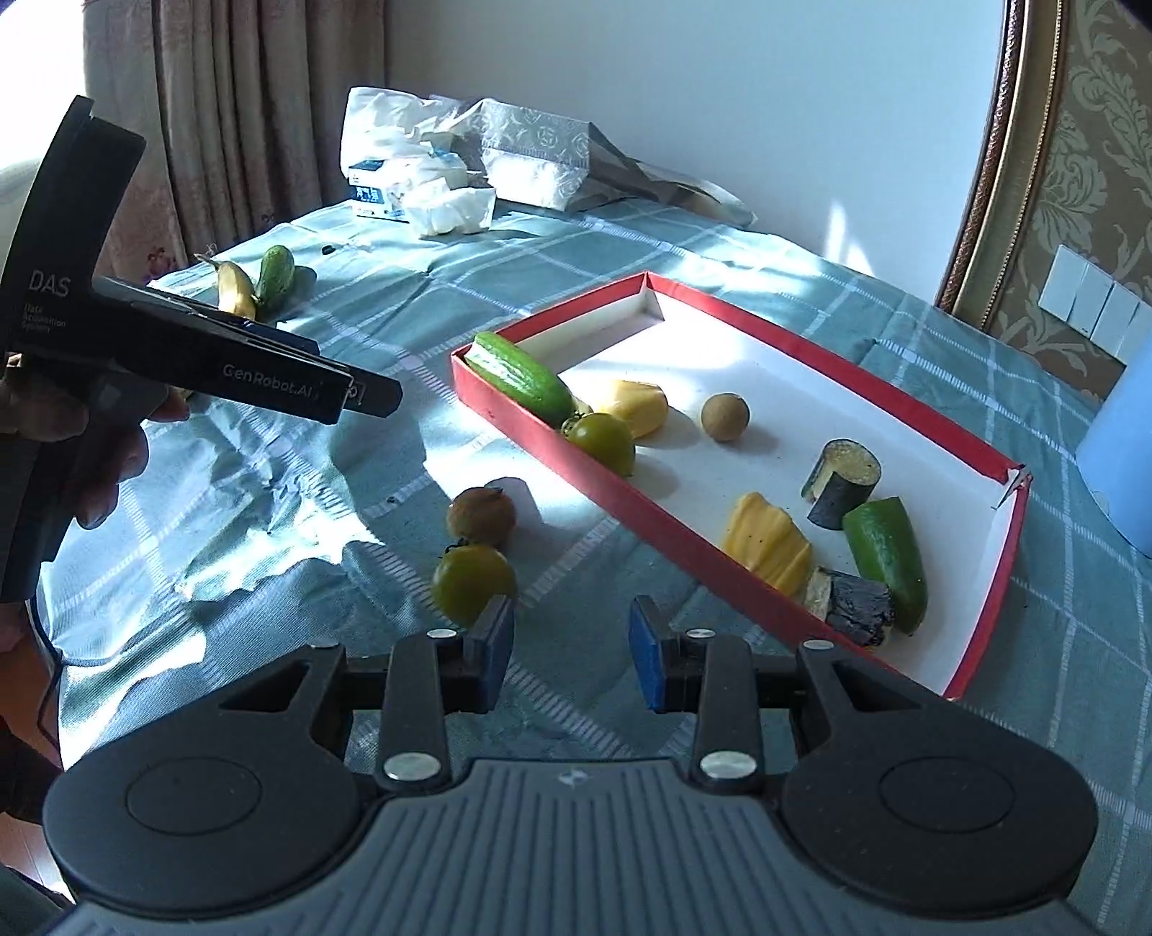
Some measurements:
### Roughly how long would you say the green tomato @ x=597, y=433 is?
Approx. 1.4 inches.

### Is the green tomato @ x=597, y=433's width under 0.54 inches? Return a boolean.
False

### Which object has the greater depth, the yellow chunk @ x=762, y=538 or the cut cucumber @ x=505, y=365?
The cut cucumber.

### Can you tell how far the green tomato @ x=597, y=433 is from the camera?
Approx. 10.2 inches.

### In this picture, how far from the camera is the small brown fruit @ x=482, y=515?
Approx. 9.3 inches.

